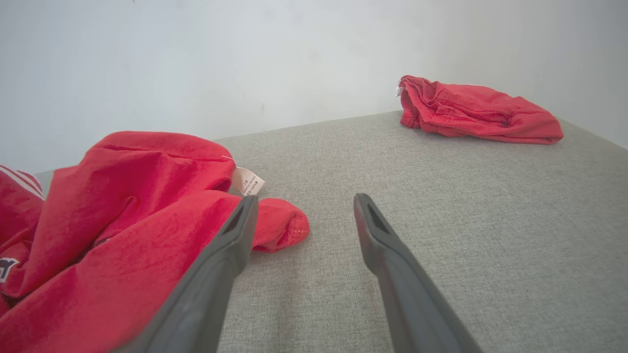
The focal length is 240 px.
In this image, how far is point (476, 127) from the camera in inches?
10.18

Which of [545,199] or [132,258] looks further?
[545,199]

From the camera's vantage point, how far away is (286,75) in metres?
0.498

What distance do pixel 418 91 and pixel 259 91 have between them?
0.341 meters

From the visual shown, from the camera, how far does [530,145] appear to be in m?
0.250

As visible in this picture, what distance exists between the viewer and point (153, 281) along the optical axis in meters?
0.140

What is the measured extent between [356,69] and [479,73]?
25.8 cm

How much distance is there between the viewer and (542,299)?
0.131m

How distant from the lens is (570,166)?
0.705 feet

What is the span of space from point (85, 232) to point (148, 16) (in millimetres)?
485

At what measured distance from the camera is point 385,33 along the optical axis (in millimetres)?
453

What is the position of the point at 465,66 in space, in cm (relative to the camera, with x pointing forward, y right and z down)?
(48.2, 31.0, -26.2)

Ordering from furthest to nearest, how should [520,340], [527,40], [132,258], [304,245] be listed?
[527,40]
[304,245]
[132,258]
[520,340]

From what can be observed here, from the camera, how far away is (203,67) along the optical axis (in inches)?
19.23

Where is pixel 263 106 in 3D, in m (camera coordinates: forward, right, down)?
(0.534, -0.115, -0.197)

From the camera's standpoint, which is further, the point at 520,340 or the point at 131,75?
the point at 131,75

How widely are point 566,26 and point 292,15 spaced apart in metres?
0.534

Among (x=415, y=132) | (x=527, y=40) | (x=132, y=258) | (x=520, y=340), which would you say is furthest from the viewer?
(x=527, y=40)

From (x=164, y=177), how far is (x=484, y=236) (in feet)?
0.785

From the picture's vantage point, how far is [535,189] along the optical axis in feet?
0.648

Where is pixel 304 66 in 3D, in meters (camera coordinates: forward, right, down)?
(0.488, -0.021, -0.261)

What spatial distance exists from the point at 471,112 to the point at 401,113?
132mm

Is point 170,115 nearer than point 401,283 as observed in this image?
No
